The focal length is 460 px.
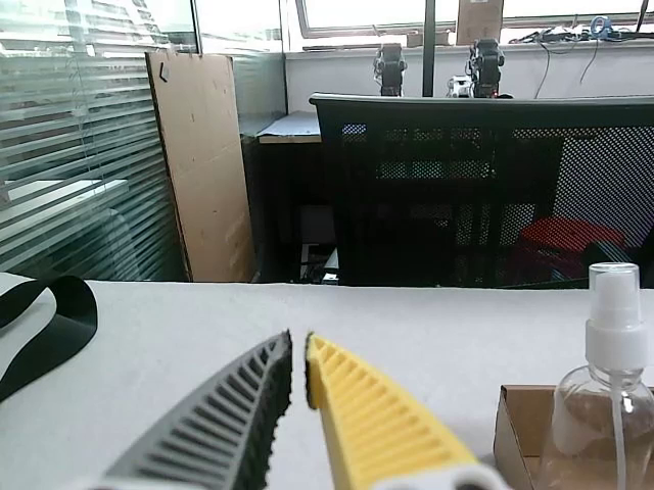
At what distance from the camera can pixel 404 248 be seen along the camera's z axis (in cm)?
68.9

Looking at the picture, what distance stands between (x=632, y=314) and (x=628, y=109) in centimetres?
50.8

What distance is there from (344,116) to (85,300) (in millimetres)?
379

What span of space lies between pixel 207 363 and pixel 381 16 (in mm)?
1681

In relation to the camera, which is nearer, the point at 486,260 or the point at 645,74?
the point at 486,260

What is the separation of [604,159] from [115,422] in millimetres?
621

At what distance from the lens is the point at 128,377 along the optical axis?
35.5cm

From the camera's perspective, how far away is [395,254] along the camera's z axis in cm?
69.5

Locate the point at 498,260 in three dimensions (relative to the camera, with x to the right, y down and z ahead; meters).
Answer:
(0.262, 0.028, 0.678)

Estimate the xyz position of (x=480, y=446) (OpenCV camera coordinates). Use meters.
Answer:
(0.104, 0.132, 0.298)

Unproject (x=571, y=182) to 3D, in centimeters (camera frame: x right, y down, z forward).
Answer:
(33.4, -7.9, 61.5)

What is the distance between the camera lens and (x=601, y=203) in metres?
0.623

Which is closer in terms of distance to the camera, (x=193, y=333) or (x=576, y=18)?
(x=193, y=333)

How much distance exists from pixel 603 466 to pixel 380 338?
220mm

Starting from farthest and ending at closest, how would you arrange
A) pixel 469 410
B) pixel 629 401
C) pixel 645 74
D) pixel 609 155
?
pixel 645 74
pixel 609 155
pixel 469 410
pixel 629 401

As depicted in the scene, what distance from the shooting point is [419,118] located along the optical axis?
601 millimetres

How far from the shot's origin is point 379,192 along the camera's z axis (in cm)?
65.4

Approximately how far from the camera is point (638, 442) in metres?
0.172

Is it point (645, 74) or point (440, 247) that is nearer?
point (440, 247)

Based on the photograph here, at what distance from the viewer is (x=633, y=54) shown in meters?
1.620

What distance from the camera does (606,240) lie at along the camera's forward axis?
2.113ft

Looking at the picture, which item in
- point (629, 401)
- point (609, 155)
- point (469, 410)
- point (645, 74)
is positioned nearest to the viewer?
point (629, 401)

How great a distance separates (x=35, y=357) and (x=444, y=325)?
1.133 feet
